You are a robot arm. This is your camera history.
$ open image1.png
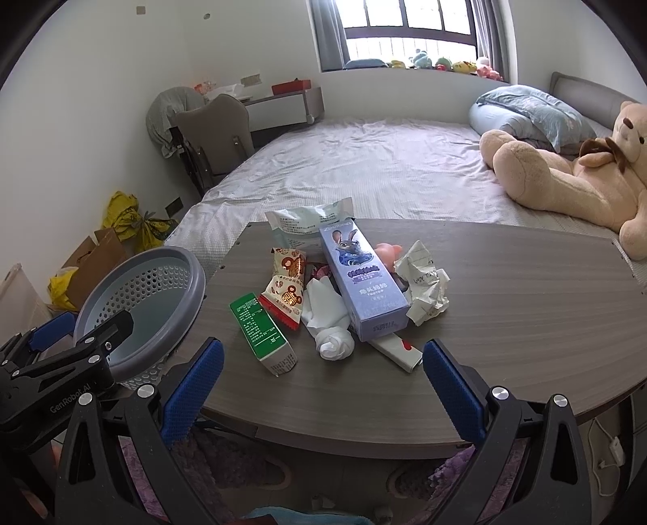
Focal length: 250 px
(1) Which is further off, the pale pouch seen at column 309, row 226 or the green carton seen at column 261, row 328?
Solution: The pale pouch.
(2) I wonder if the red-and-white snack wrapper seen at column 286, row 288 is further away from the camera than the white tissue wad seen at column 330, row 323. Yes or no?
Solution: Yes.
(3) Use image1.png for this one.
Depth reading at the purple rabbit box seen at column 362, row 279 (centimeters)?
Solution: 21.9 cm.
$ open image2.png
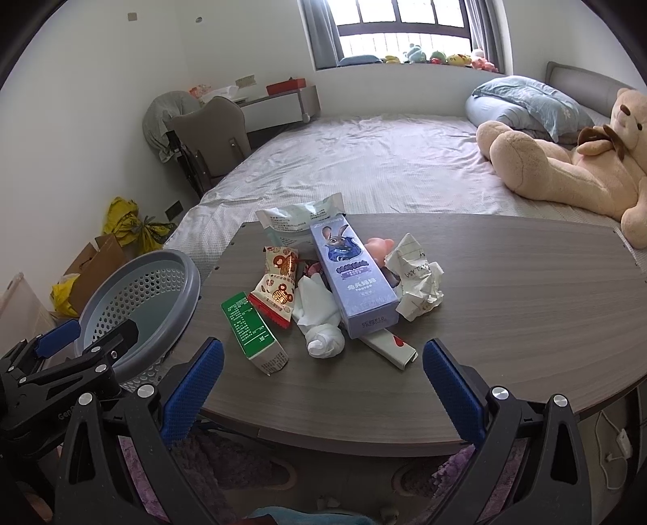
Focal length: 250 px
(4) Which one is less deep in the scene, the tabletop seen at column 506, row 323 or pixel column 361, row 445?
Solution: Pixel column 361, row 445.
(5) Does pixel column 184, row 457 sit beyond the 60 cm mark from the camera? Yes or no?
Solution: No.
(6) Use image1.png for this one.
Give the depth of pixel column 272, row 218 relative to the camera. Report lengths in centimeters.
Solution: 30.3 cm.
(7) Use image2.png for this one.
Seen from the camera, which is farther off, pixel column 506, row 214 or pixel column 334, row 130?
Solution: Pixel column 334, row 130.
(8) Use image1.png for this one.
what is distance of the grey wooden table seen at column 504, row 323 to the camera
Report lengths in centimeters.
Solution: 21.1 cm.
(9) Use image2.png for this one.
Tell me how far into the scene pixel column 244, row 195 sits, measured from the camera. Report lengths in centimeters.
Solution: 74.8 cm.
